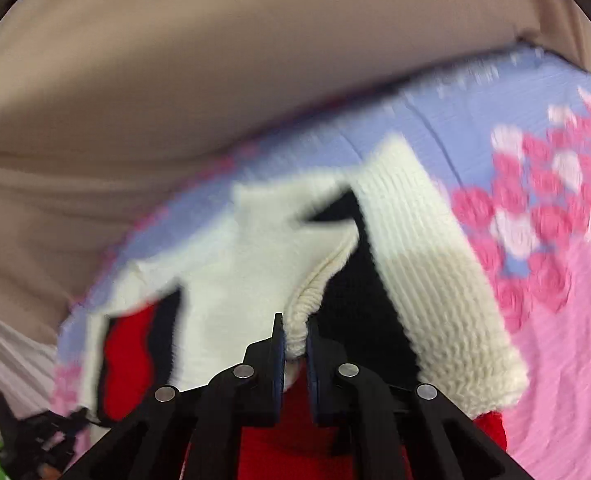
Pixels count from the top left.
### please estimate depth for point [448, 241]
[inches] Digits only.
4.5

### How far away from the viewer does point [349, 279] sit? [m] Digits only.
0.132

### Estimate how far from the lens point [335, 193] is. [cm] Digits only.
17.2

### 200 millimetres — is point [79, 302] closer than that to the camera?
no

